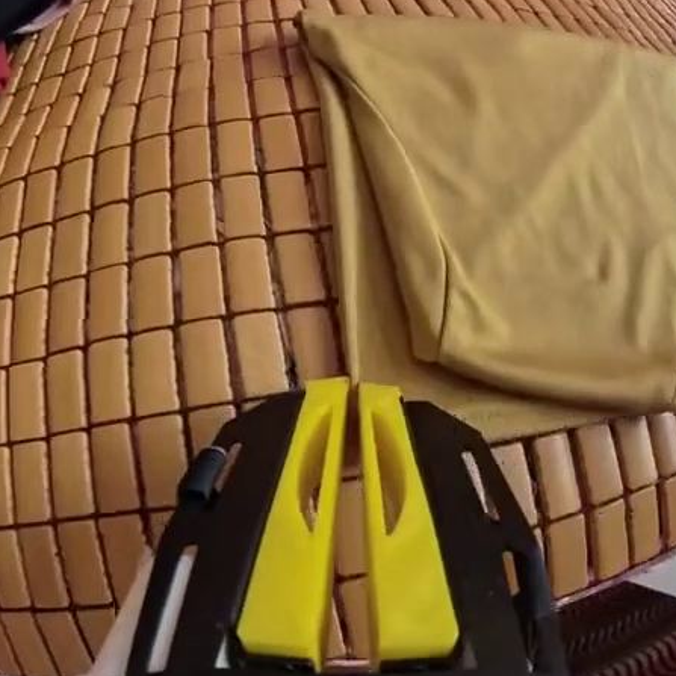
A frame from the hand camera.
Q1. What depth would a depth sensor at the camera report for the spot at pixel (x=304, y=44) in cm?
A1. It's roughly 23.7cm from the lens.

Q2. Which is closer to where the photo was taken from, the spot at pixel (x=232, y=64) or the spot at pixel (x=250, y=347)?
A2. the spot at pixel (x=250, y=347)

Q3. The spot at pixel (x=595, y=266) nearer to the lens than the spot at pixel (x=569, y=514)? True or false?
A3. false

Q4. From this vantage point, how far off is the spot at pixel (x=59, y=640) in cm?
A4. 12.9cm from the camera.

